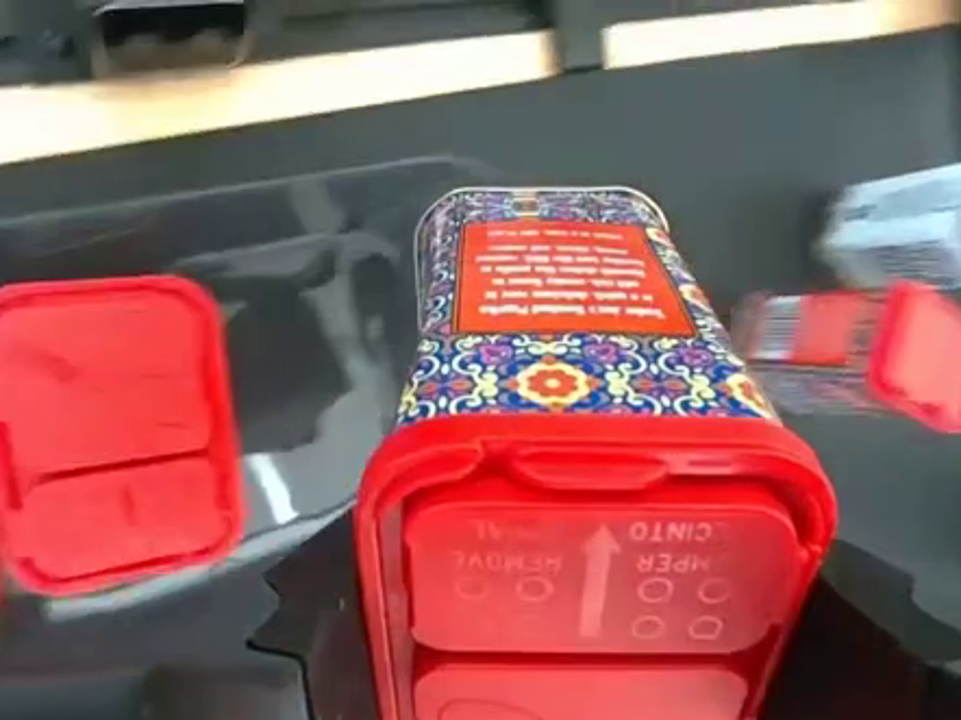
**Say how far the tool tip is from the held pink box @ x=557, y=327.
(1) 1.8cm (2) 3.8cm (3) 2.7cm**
2

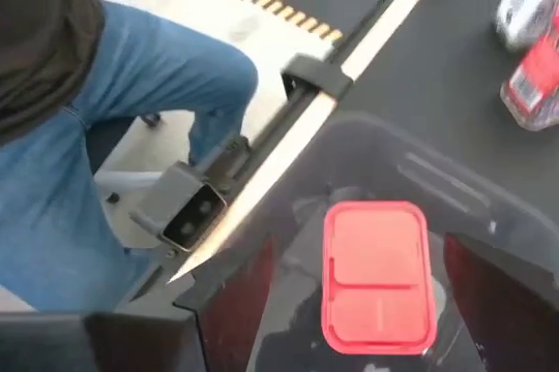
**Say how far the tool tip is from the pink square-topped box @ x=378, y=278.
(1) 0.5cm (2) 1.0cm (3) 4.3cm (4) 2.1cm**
3

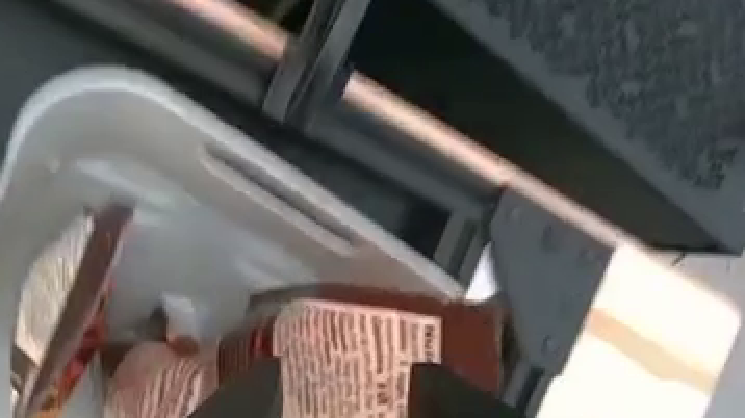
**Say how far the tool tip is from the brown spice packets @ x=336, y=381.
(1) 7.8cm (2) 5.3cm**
1

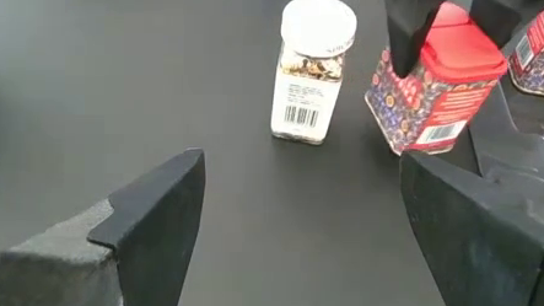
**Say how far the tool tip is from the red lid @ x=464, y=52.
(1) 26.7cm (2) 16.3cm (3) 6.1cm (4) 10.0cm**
2

